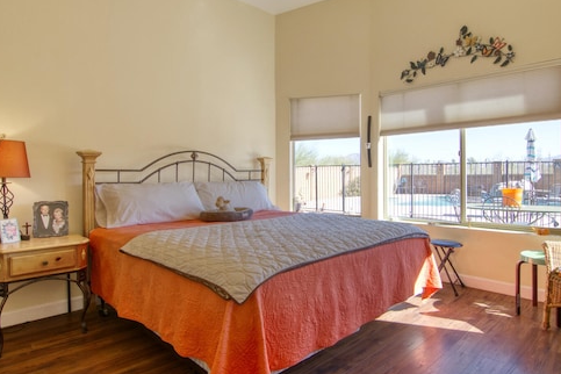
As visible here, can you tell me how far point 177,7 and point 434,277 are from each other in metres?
3.61

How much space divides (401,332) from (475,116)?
2.25 metres

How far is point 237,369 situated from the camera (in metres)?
1.53

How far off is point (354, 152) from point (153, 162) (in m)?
2.30

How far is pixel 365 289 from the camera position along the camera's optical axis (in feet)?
7.20

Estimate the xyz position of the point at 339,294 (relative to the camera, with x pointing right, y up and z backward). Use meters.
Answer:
(0.33, -0.59, -2.03)

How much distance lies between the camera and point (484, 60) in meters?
3.36

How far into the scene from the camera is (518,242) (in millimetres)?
3263

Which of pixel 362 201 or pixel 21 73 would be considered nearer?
pixel 21 73

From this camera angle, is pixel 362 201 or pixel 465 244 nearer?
pixel 465 244

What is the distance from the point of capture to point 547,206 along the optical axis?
323cm

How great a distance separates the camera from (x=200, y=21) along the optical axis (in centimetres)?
403

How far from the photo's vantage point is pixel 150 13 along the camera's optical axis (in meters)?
3.63

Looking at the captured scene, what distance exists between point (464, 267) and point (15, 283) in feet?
13.0

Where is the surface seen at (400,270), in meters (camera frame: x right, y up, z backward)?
(0.83, -0.57, -2.48)

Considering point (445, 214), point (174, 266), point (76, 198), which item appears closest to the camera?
point (174, 266)

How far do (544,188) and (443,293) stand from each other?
135cm

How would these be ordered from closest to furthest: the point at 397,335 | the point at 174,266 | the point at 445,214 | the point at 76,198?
the point at 174,266
the point at 397,335
the point at 76,198
the point at 445,214

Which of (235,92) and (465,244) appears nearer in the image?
(465,244)

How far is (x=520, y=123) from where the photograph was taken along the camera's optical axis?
3.28 meters

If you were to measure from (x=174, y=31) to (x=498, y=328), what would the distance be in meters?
3.99

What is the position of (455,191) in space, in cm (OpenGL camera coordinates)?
(188, -4, -378)

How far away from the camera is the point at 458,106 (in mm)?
3613
